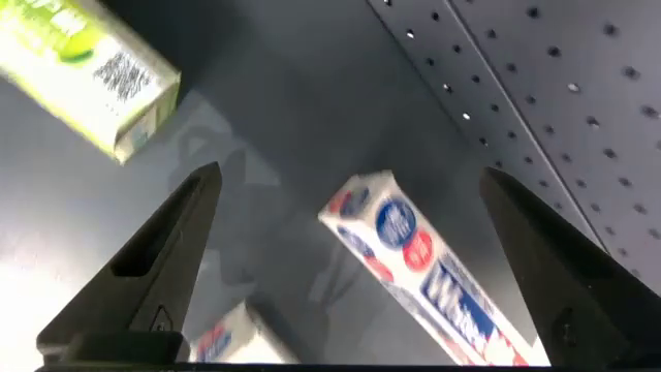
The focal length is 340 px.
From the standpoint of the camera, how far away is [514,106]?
22.5cm

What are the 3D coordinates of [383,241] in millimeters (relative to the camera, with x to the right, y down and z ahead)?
(29, 28, 177)

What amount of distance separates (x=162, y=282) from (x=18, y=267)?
0.404 ft

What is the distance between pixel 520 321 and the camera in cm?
29.5

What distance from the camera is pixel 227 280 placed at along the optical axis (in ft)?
0.62

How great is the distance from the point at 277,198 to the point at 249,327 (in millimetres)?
74

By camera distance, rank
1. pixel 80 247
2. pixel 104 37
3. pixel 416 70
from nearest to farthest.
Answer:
pixel 104 37, pixel 80 247, pixel 416 70

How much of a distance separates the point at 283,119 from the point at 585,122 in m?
0.18

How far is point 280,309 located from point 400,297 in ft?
0.26

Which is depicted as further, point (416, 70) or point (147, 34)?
point (416, 70)

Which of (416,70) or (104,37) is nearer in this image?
(104,37)

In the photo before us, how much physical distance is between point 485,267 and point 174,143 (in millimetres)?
250

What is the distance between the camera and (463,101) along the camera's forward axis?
0.25 m

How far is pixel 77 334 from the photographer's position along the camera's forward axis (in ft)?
0.21

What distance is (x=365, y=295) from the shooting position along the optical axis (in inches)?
8.96

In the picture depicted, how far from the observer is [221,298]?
18.8 centimetres

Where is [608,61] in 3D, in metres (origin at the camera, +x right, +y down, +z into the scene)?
(0.142, -0.064, 0.169)

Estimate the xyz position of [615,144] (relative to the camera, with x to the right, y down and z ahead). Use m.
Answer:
(0.170, -0.026, 0.199)

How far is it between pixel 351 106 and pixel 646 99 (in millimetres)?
157

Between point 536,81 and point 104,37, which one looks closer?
point 104,37

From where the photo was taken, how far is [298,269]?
208mm

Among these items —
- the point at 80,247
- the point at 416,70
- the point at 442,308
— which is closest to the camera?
the point at 80,247

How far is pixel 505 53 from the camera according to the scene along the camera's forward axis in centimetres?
20.1
